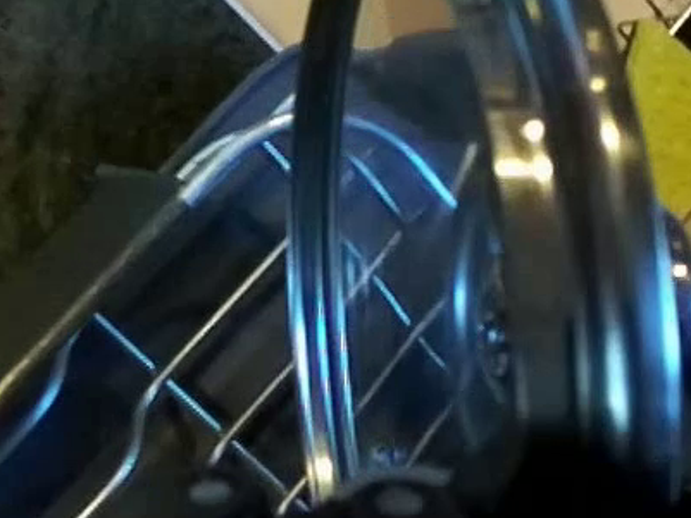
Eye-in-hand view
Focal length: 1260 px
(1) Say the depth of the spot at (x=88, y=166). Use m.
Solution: around 0.419m
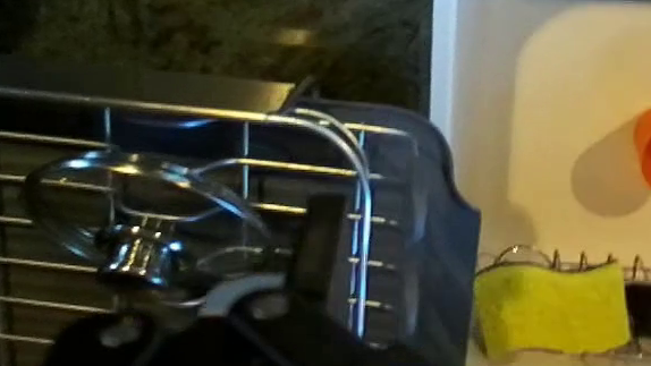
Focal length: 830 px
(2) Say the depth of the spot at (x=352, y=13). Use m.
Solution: around 0.541m
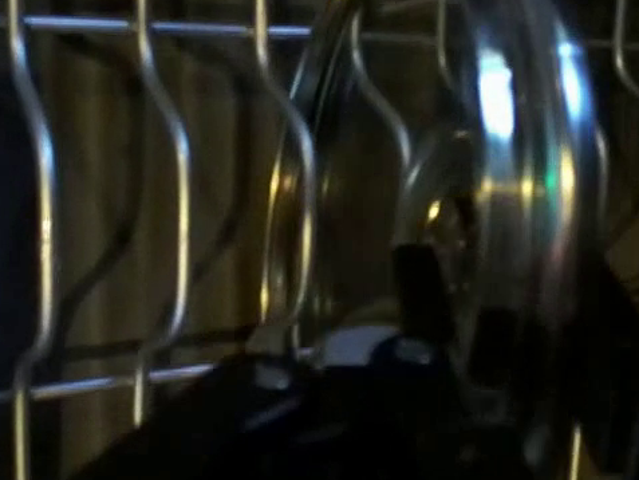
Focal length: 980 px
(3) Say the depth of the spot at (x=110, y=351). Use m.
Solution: around 0.267m
